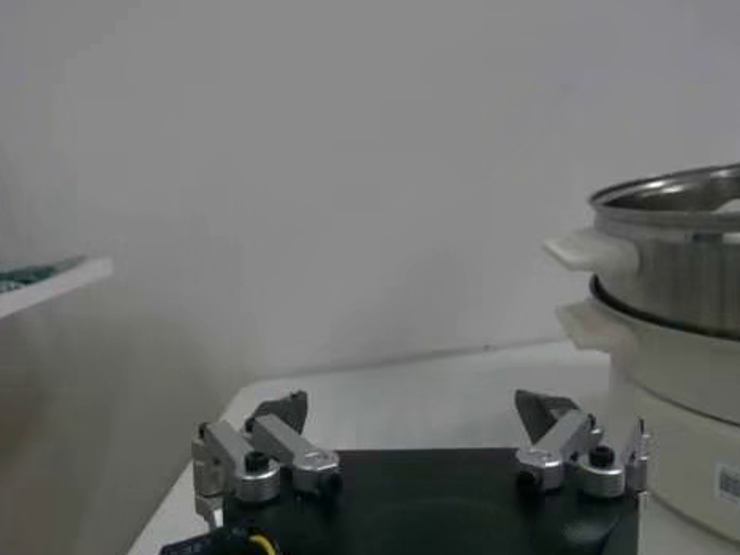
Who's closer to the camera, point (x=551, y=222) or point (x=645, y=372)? point (x=645, y=372)
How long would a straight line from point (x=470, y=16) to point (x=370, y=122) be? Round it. 17 centimetres
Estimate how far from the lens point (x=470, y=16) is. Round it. 63 centimetres
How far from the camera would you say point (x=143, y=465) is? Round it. 80 centimetres
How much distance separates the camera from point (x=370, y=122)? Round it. 66 centimetres
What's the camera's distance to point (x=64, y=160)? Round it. 71 centimetres
